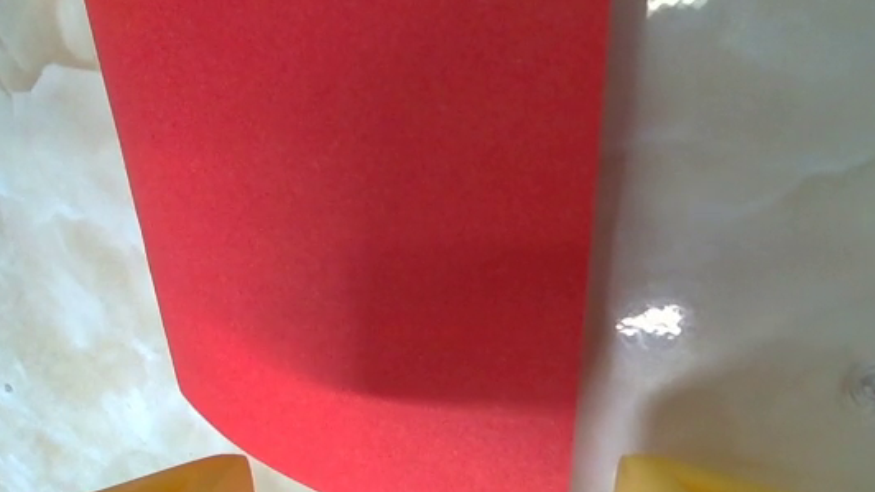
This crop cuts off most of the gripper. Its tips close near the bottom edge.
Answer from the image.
- Is the red paper sheet @ (x=352, y=28) still farther away than 1 cm along the line the tool tip is pointing?
- yes
- Is the red paper sheet @ (x=352, y=28) on the gripper's line, within 4.1 cm?
- no
